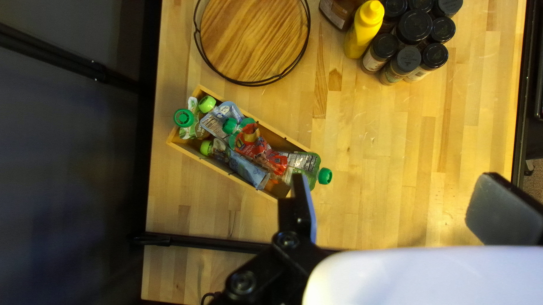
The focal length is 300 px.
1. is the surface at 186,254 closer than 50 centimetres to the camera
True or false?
false
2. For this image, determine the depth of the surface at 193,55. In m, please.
I'd estimate 0.664 metres.
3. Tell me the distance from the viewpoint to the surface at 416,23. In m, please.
Approximately 0.500 metres.
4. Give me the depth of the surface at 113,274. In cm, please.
About 78.7 centimetres.
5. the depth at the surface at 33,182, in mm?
The depth is 555 millimetres.
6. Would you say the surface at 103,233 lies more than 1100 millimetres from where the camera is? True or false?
false
